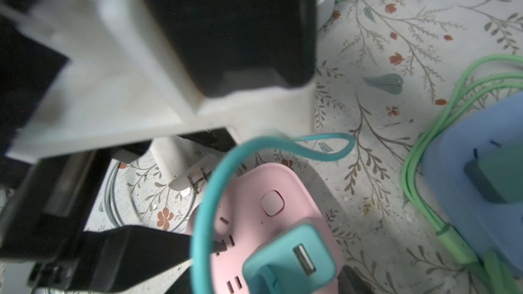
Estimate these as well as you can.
the blue socket at [494, 203] left or right of hand ... right
the teal plug at [288, 260] depth ... 4 in
Gripper-view vertical move to the blue socket at [494, 203] ... up
